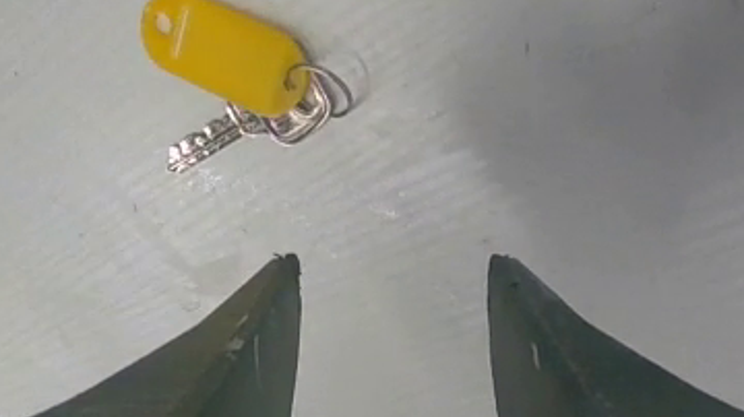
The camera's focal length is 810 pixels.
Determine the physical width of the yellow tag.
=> 2.2 cm
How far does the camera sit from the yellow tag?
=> 20.2 cm
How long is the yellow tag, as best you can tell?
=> 4.7 cm
